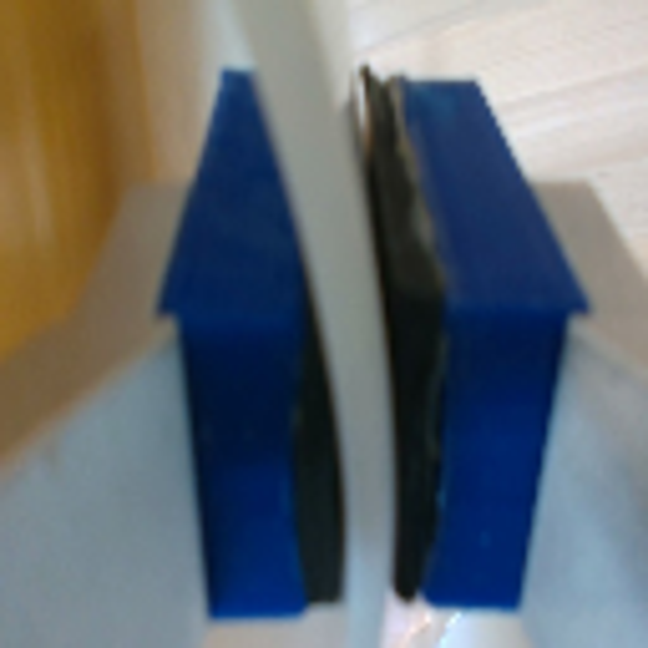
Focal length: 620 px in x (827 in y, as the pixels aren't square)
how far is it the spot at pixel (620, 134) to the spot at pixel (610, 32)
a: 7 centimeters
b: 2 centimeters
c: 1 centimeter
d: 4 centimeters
d

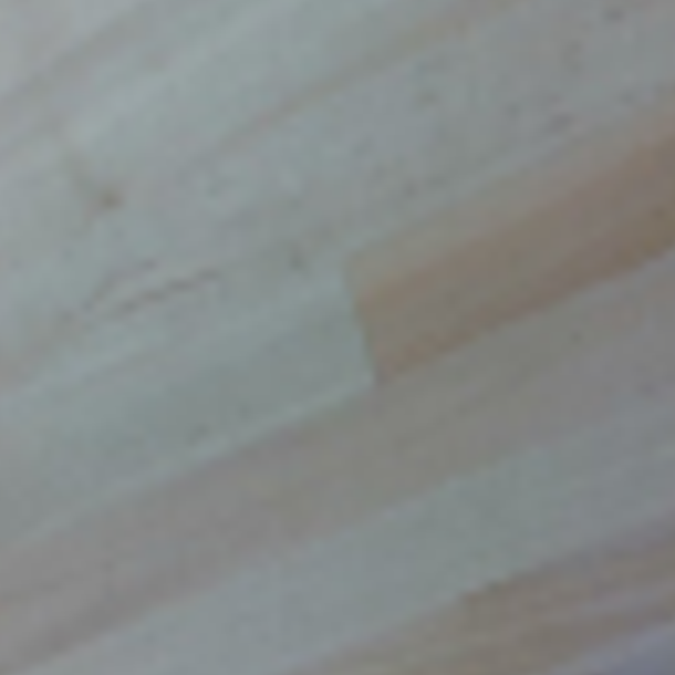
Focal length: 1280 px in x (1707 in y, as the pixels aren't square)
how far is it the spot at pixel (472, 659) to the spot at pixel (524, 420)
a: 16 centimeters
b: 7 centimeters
b

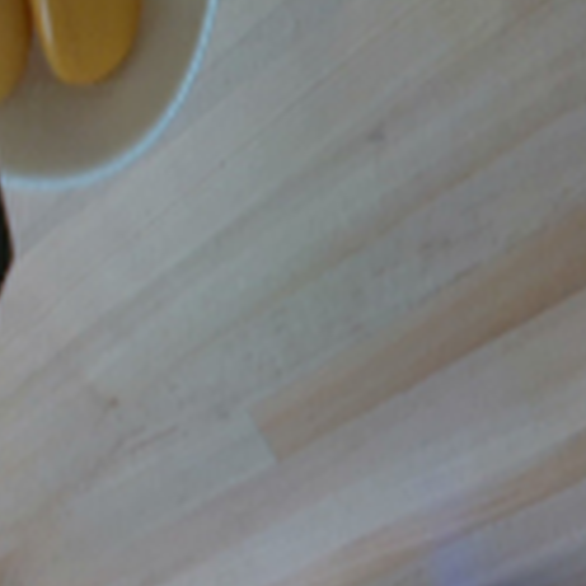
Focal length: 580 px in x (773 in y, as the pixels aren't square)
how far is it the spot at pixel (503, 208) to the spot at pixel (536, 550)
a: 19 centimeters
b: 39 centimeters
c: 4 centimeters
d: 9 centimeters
a

